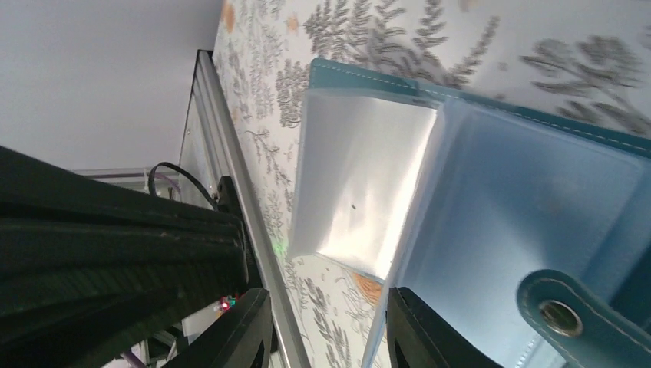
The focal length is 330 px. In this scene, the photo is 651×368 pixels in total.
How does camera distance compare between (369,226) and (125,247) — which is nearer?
(125,247)

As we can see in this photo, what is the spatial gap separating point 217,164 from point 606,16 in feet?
1.320

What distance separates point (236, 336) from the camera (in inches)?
2.56

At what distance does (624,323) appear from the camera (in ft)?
0.239

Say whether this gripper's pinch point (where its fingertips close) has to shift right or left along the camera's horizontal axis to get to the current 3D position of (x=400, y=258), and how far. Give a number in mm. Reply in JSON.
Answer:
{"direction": "right", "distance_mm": 31}

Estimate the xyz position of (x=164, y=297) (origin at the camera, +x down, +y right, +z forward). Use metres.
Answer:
(0.026, -0.038, 0.076)

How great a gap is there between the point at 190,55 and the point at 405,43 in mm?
418

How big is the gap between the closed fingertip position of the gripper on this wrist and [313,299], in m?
0.161

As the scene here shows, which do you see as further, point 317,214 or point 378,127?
point 317,214

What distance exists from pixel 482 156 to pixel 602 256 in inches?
1.78

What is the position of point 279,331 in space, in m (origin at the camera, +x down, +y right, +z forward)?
(0.129, -0.043, 0.292)

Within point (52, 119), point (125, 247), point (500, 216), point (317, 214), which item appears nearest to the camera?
point (125, 247)

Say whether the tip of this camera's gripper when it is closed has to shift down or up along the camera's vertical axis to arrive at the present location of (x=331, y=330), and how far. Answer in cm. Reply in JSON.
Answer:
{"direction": "down", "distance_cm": 6.6}

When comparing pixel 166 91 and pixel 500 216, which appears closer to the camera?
pixel 500 216

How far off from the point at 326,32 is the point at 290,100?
0.205 ft

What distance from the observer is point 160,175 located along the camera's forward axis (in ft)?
2.121

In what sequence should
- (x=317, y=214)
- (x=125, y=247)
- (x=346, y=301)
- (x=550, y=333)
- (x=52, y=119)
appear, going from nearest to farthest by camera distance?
(x=125, y=247), (x=550, y=333), (x=317, y=214), (x=346, y=301), (x=52, y=119)

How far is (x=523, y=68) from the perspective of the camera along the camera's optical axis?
112mm

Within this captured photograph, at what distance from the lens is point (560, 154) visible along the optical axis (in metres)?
0.098

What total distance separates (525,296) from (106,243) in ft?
0.327

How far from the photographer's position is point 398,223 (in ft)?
0.507

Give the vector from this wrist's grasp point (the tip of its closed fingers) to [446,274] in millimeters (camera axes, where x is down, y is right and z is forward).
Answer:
(1, 45, 35)

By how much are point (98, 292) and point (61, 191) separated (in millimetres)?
21

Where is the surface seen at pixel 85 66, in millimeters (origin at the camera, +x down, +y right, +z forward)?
(-161, -321, 434)

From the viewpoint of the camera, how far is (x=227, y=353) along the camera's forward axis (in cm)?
6.1

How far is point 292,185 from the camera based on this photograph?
26.3 centimetres

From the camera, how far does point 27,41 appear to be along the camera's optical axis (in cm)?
38.4
